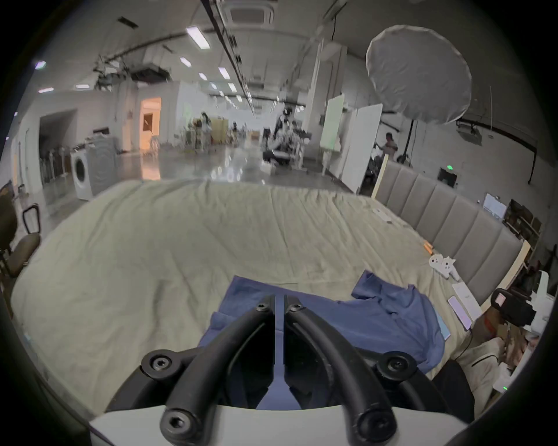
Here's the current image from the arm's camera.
The camera is separated from pixel (326, 261) by 0.48 metres.
Measured from the camera, pixel (275, 143) is 3.91 metres away.
Looking through the camera, pixel (330, 132) is about 3.64 metres away.
From the look of it, pixel (182, 135) is 5.12 metres from the camera.
The photo places pixel (290, 88) at a depth of 5.64 metres.
Pixel (182, 135) and pixel (276, 85) are 4.58 metres apart.
A straight line from pixel (330, 132) to pixel (361, 175) would be 1.72 metres long.
From the lens, pixel (276, 85) is about 5.68 metres away.
